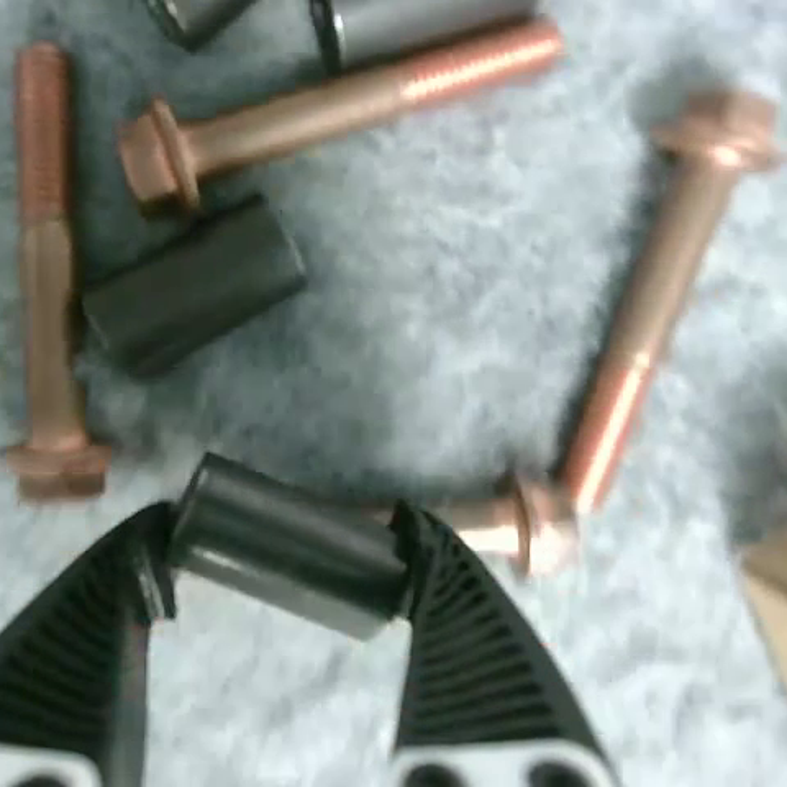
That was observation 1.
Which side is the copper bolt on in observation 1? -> left
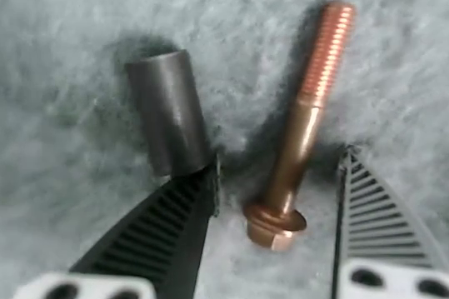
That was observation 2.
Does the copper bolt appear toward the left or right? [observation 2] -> right
